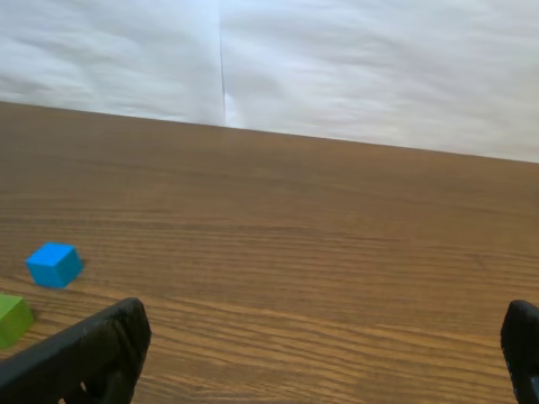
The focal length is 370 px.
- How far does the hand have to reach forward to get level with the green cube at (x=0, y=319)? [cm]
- In the gripper's forward direction, the gap from the tips to the green cube at (x=0, y=319) measures 10.9 cm.
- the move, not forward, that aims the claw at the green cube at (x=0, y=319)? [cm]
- The lateral and vertical move bringing the gripper in line with the green cube at (x=0, y=319) is 22.8 cm left and 11.7 cm down.
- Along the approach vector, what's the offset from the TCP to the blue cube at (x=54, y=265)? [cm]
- Measured along the approach axis, the fingertips are short of the blue cube at (x=54, y=265) by 16.7 cm.
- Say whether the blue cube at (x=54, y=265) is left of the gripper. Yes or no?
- Yes
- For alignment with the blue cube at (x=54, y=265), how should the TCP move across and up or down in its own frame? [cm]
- In the tool frame, pointing the fingers straight at the blue cube at (x=54, y=265) calls for a shift of 22.8 cm left and 11.4 cm down.
